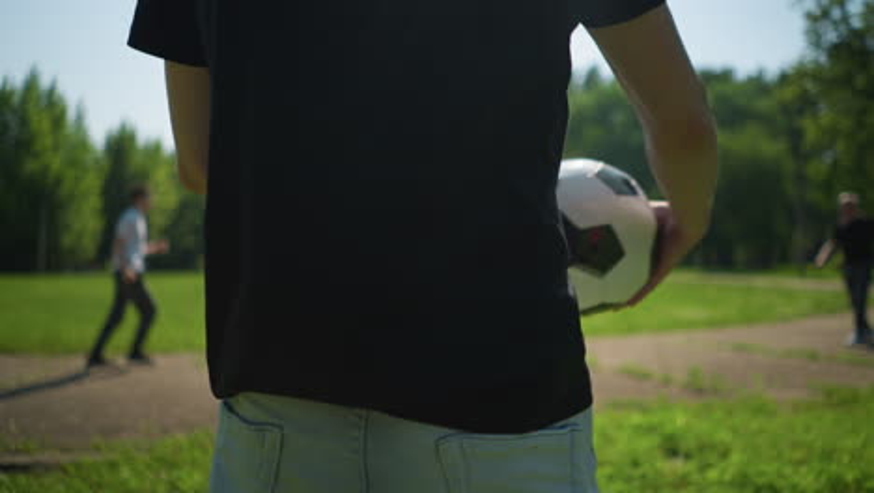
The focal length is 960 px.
Give me the range from the camera to the soccer ball at (606, 232). Use centimeters. Round it.

The z-distance from the camera to the soccer ball at (606, 232) is 140 cm.

What is the direct line distance between the soccer ball at (606, 232) and the spot at pixel (464, 372), in centimeters? Round it.

The distance from the soccer ball at (606, 232) to the spot at pixel (464, 372) is 63 cm.

Depth of the spot at pixel (559, 333) from the viewer, in centimeters? Round it.

The spot at pixel (559, 333) sits 85 cm from the camera.

quick q: the spot at pixel (464, 372) under 57 cm from the cam? (yes/no)

No.

If I'm looking through this camera, how far away is the spot at pixel (219, 230), in centimeters? Round it.

The distance between the lens and the spot at pixel (219, 230) is 88 cm.

